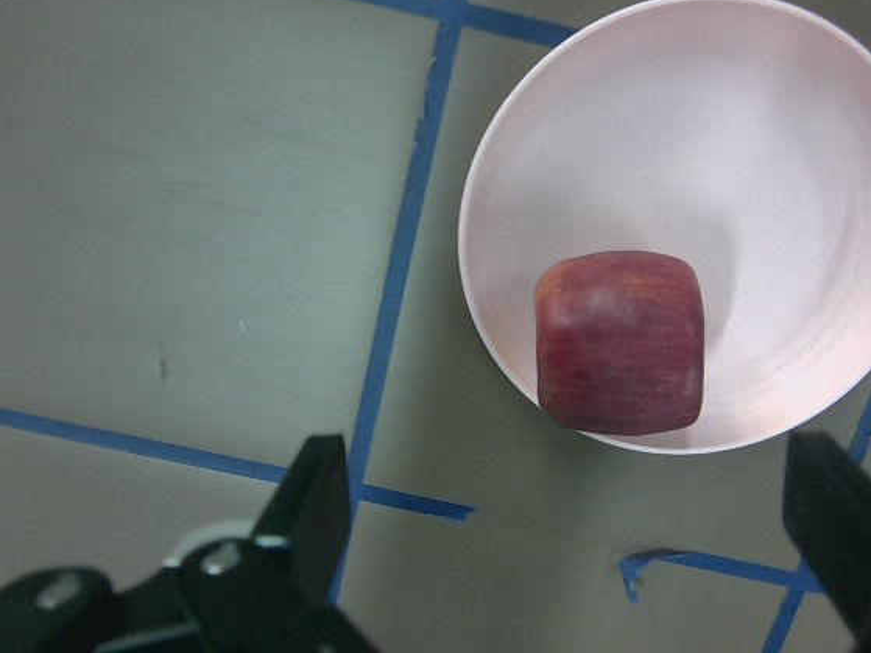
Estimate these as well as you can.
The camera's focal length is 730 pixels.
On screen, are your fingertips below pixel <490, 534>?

No.

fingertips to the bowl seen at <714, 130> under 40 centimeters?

yes

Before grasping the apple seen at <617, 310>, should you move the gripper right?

yes

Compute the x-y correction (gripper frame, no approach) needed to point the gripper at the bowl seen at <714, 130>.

Right 7.2 centimeters, up 6.8 centimeters.

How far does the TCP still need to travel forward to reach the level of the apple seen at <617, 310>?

Approximately 11.1 centimeters.

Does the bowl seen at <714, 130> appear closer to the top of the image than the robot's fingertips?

Yes.

